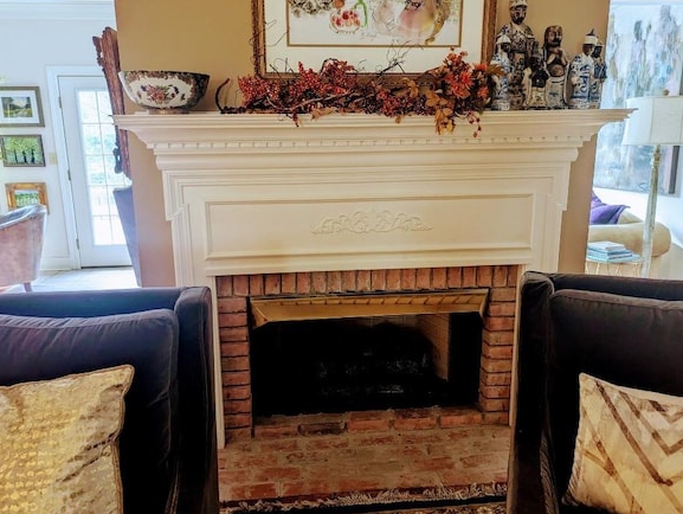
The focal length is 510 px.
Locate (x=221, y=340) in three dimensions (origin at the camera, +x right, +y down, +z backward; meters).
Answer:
(-0.51, 0.36, -2.20)

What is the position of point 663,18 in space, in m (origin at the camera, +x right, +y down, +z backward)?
(2.52, -1.87, -4.04)

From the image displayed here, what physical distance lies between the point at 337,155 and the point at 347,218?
26 cm

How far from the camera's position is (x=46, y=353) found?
3.54ft

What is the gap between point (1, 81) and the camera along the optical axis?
195 inches

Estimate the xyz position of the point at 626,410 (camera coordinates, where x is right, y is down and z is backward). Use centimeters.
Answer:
(61, 33, -110)

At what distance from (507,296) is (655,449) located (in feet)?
4.21

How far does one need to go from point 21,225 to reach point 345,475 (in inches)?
130

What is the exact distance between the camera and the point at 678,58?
391 centimetres

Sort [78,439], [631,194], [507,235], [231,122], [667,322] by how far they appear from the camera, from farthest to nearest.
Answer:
[631,194]
[507,235]
[231,122]
[667,322]
[78,439]

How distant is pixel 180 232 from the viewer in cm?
203

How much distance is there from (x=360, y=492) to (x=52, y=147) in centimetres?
479

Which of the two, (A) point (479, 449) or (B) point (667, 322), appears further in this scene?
(A) point (479, 449)

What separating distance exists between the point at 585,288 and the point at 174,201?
1.48 metres

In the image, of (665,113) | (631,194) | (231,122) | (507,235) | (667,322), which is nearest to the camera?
(667,322)

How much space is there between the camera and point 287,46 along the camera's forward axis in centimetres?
202

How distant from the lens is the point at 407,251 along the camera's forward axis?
2.17 metres

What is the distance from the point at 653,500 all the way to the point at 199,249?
5.44 ft

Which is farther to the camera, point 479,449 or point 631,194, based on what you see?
point 631,194

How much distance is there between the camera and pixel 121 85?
218cm

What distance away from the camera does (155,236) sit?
2123mm

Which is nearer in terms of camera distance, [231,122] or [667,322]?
[667,322]

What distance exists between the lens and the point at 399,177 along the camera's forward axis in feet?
6.84
